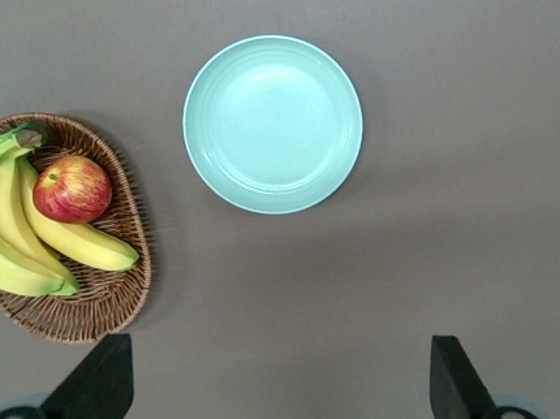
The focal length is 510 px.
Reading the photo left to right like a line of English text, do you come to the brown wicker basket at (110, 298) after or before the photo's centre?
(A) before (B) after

(A) before

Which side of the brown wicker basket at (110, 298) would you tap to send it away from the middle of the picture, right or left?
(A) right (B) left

(A) right

